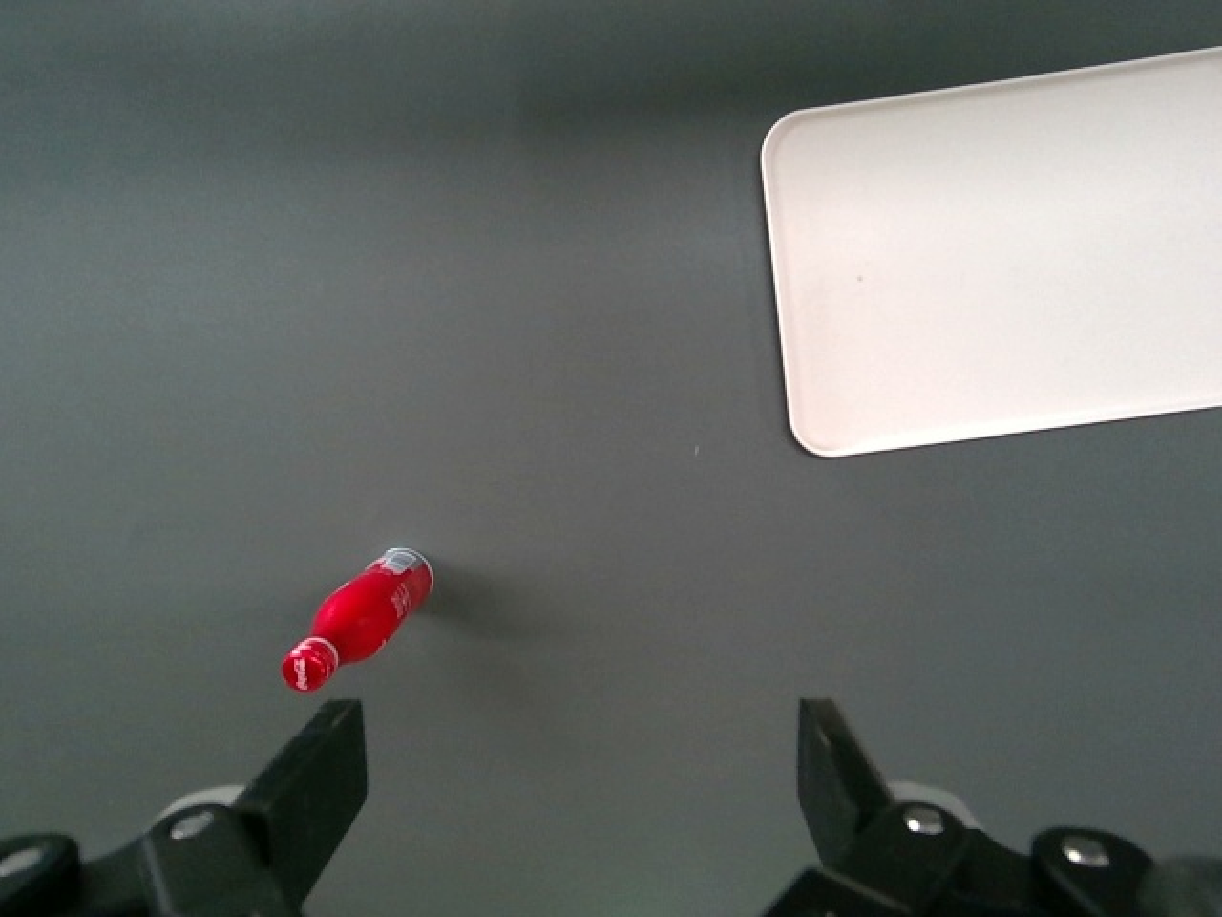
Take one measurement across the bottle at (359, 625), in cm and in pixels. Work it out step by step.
True size ≈ 5.2 cm
Edge pixels: (333, 593), (379, 649)
Size in pixels = √((379 - 333)² + (649 - 593)²) = 72 px
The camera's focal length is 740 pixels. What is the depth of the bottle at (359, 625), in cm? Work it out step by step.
Distance from the camera = focal length × true size / size in pixels = 740 × 5.2 / 72 = 53.4 cm
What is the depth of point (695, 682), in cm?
63.3
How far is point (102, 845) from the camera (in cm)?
66.7
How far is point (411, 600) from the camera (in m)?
0.567
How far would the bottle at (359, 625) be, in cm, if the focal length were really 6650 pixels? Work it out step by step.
Distance from the camera = focal length × true size / size in pixels = 6650 × 5.2 / 72 = 480.3 cm
